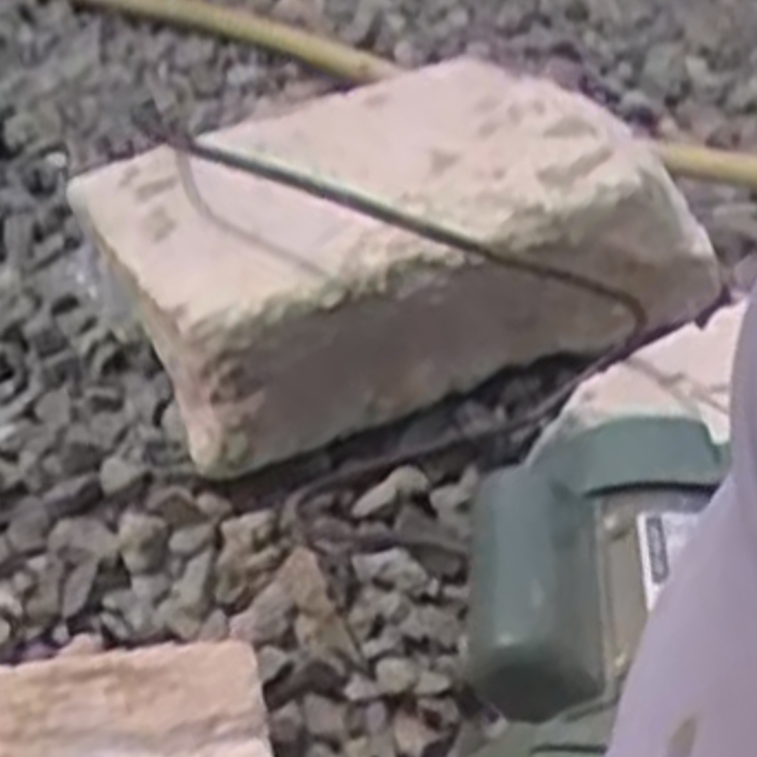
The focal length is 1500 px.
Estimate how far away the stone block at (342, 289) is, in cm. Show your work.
Edge pixels: (144, 333), (655, 158)
Physical size: about 30.6 cm
Size in pixels = sqrt((655 - 144)^2 + (333 - 158)^2) = 540 px
Depth = focal length * physical size / size in pixels = 1500 * 30.6 / 540 = 85.0 cm
